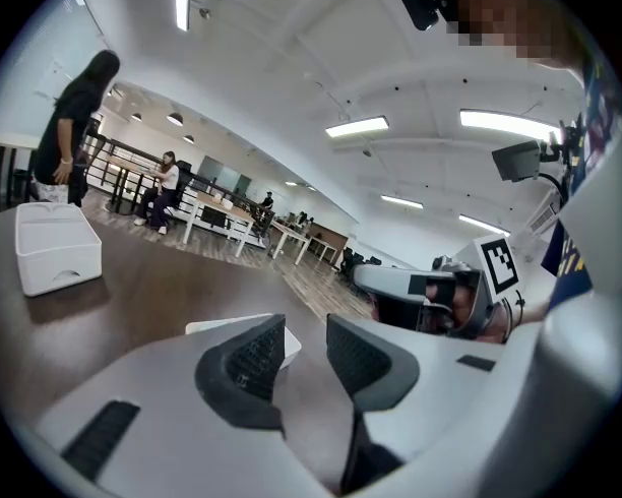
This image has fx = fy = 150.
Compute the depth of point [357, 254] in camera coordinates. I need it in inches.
The camera is 179.4 in from point [357, 254].
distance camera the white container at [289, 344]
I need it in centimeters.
It's roughly 30.8 cm from the lens.
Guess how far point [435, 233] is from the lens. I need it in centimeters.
The depth is 398.7 cm.
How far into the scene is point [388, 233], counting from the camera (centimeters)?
Estimated at 505.9 cm.
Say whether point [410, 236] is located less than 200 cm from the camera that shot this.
nope
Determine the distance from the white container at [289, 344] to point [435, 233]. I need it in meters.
It's about 5.386 m.
